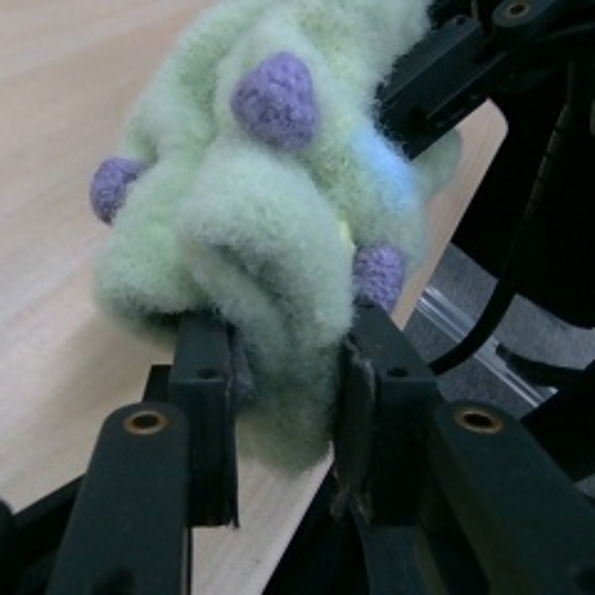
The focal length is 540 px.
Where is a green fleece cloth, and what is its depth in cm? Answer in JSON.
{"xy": [259, 194], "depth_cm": 7.9}
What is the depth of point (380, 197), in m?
0.09
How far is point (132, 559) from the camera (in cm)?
4.9
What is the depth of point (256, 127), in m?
0.08
